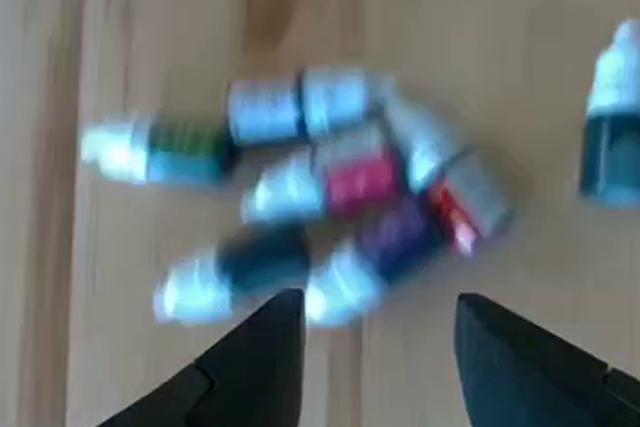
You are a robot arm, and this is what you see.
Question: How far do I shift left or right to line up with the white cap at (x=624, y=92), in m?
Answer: right: 0.068 m

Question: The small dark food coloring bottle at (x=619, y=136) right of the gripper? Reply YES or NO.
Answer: YES

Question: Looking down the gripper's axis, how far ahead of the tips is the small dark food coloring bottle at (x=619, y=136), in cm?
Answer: roughly 5.9 cm

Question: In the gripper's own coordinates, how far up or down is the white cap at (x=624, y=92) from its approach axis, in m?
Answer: up: 0.034 m

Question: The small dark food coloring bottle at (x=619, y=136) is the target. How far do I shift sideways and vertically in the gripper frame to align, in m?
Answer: right: 0.066 m, up: 0.023 m

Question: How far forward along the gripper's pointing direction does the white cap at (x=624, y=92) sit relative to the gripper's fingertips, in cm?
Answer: roughly 6.5 cm

